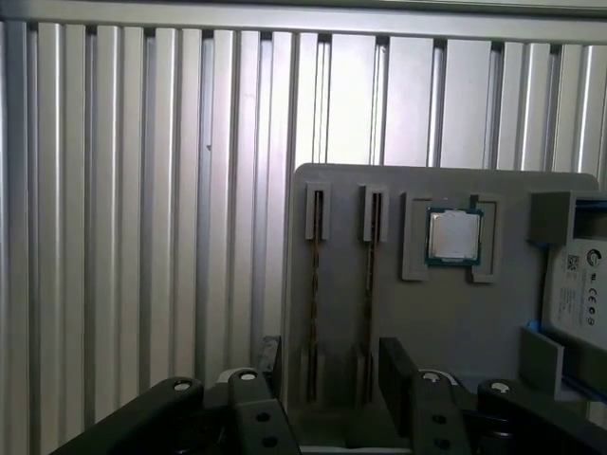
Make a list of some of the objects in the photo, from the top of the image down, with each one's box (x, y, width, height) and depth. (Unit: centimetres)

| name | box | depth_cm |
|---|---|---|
| gray plastic tray | [285, 165, 313, 263] | 25.6 |
| computer processor chip | [426, 208, 57, 58] | 24.1 |

